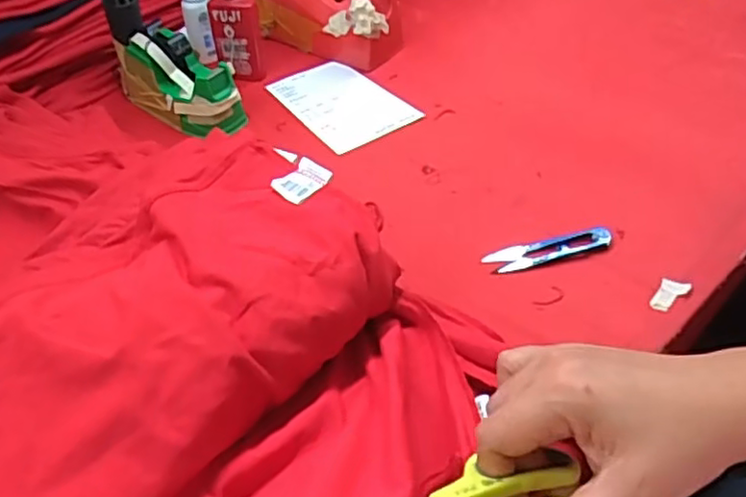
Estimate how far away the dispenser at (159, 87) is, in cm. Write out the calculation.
Edge pixels: (119, 72), (246, 114)
True span: about 15.1 cm
Span in the image = sqrt((246 - 119)^2 + (114 - 72)^2) = 134 px
Focal length: about 650 px
Distance from the camera = focal length * true span / span in the image = 650 * 15.1 / 134 = 73.2 cm
